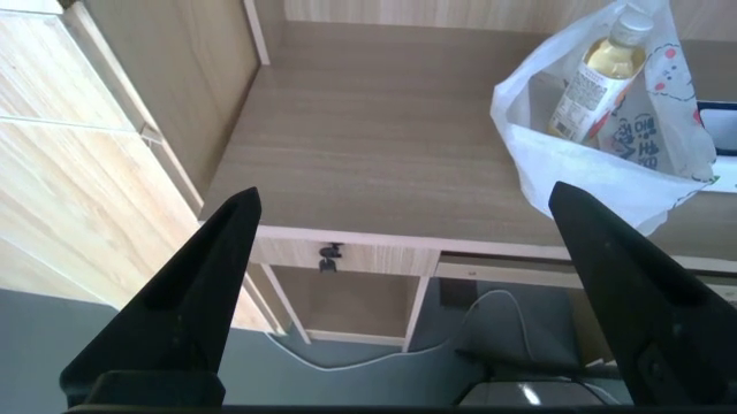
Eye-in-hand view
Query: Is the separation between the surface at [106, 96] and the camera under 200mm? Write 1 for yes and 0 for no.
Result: 0
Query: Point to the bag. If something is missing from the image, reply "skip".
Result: [576, 161]
